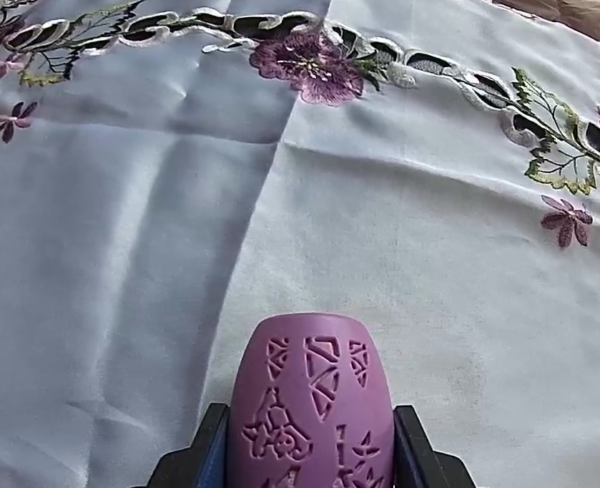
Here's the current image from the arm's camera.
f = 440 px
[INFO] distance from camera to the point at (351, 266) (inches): 6
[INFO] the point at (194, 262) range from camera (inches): 6
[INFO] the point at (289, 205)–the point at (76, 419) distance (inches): 4
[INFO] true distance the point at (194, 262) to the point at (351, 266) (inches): 2
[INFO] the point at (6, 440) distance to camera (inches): 4
